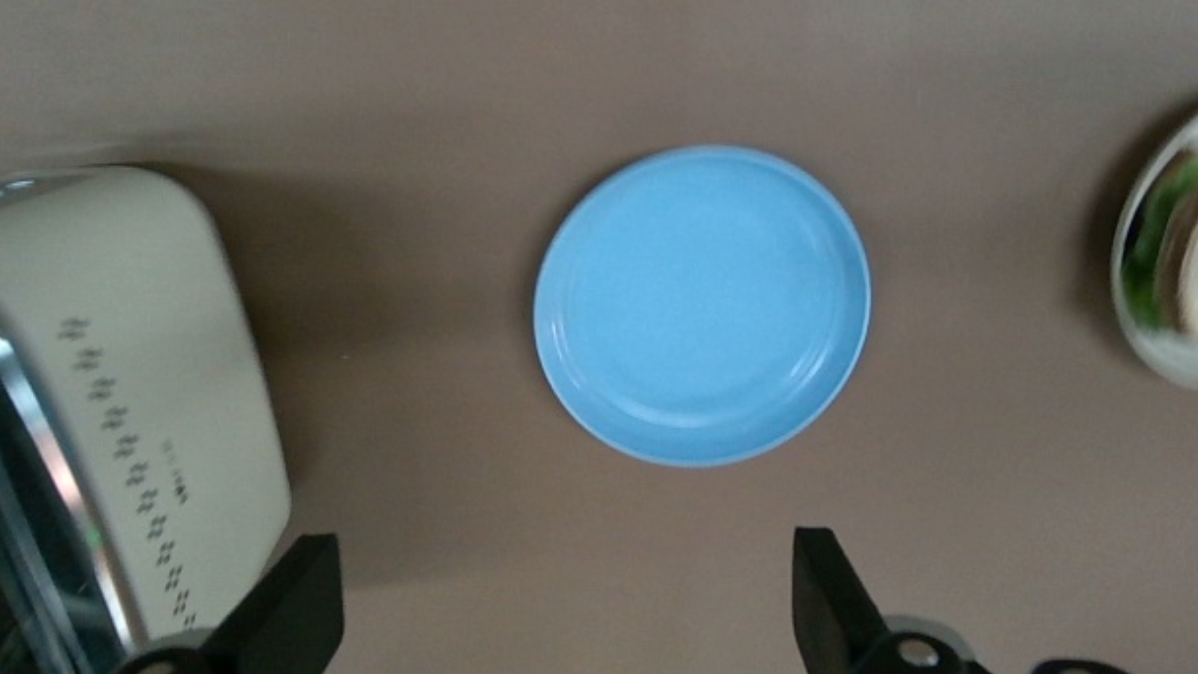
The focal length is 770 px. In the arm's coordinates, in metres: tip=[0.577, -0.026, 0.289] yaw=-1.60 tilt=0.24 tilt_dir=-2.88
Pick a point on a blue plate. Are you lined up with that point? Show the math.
Blue plate: at (704, 284)
Spot straight below the gripper: (566, 217)
Offset right in the picture ≈ 0.080 m
Offset up in the picture ≈ -0.049 m
Picture right, in the arm's axes = (cos(yaw), sin(yaw)) = (cos(-1.60), sin(-1.60)) = (-0.029, -1.000)
Picture up, in the arm's axes = (-sin(yaw), cos(yaw)) = (1.000, -0.029)
Move = offset right × picture right + offset up × picture up = 0.080 × (-0.029, -1.000) + (-0.049) × (1.000, -0.029) = (-0.051, -0.079) m
New position = tip + move = (0.577, -0.026) + (-0.051, -0.079) = (0.526, -0.105) m
Length of the move = √((-0.051)² + (-0.079)²) = 0.094 m
Lined up (within 0.02 m)? 0.094 ≥ 0.02, so no
